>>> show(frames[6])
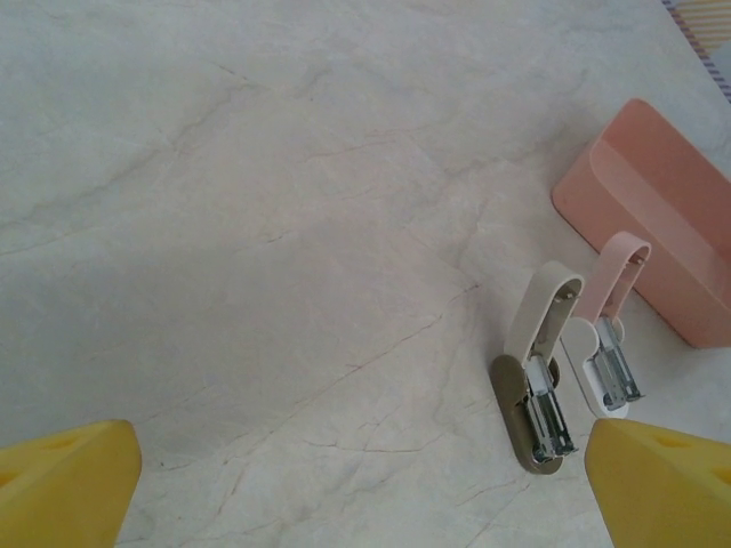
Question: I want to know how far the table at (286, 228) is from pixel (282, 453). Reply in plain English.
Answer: The real-world distance between the table at (286, 228) and pixel (282, 453) is approximately 0.114 meters.

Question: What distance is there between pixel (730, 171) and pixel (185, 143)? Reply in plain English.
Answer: The segment joining pixel (730, 171) and pixel (185, 143) has a length of 0.534 meters.

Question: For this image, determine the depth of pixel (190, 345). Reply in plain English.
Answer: The scene depth at pixel (190, 345) is 0.203 meters.

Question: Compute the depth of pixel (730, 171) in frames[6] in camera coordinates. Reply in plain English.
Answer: The camera's distance to pixel (730, 171) in frames[6] comes out to 0.466 meters.

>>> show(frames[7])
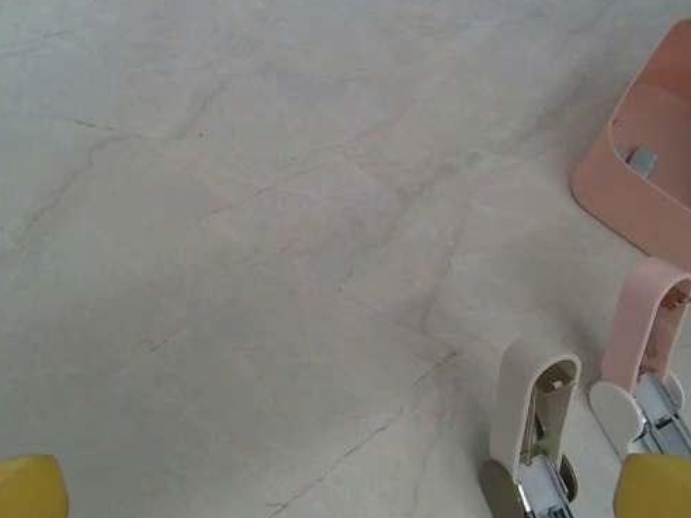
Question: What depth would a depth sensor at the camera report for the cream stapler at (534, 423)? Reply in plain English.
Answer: The distance between the lens and the cream stapler at (534, 423) is 0.194 meters.

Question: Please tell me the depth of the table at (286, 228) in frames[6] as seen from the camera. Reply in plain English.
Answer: Along the camera's viewing axis, the table at (286, 228) in frames[6] is 0.244 meters out.

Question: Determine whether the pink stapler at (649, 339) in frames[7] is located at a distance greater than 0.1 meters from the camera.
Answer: yes

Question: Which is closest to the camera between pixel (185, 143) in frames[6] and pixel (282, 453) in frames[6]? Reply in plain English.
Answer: The nearer to the camera, of pixel (185, 143) in frames[6] and pixel (282, 453) in frames[6], is pixel (282, 453) in frames[6].

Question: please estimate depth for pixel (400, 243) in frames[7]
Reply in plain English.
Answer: Pixel (400, 243) in frames[7] is at a depth of 0.263 meters.

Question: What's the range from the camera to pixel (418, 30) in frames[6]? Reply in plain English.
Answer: Pixel (418, 30) in frames[6] is at a depth of 0.357 meters.

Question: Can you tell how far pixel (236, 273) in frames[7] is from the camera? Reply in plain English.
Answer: The estimated depth of pixel (236, 273) in frames[7] from the camera is 0.241 meters.

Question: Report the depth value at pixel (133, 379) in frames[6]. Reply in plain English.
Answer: As far as I can tell, pixel (133, 379) in frames[6] is 0.189 meters from the camera.

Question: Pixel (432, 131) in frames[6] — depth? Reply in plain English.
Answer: As far as I can tell, pixel (432, 131) in frames[6] is 0.317 meters from the camera.

